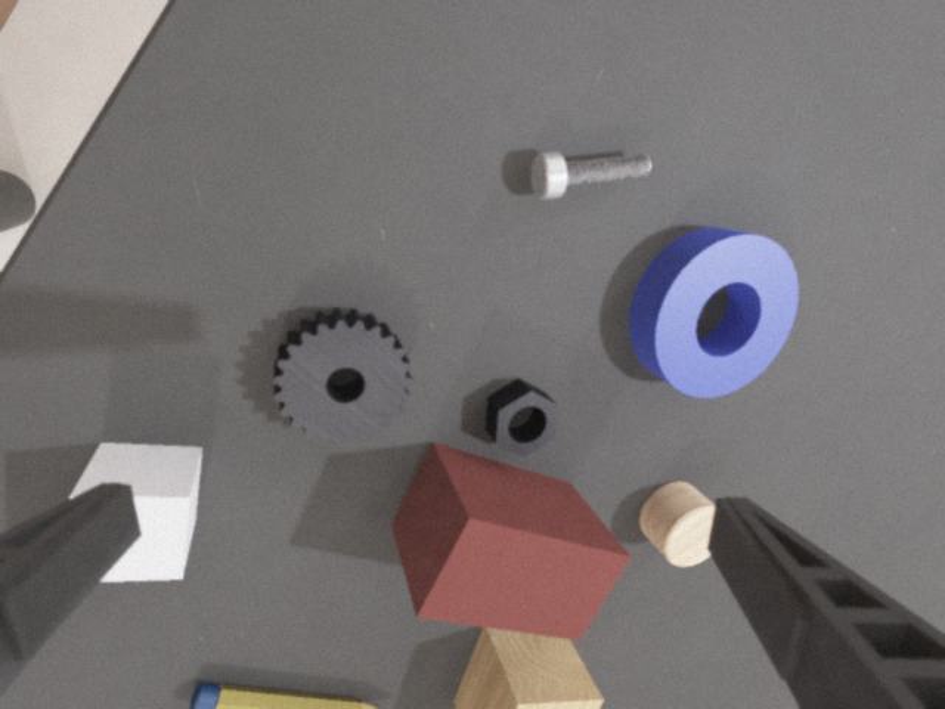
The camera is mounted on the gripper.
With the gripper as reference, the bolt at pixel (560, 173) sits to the right.
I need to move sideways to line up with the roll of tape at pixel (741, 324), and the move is 12.3cm right.
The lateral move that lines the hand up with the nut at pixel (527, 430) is 3.0cm right.
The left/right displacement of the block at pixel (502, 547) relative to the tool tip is 1.8cm right.
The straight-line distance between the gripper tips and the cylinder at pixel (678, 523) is 19.0cm.
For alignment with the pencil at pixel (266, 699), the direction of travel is left.
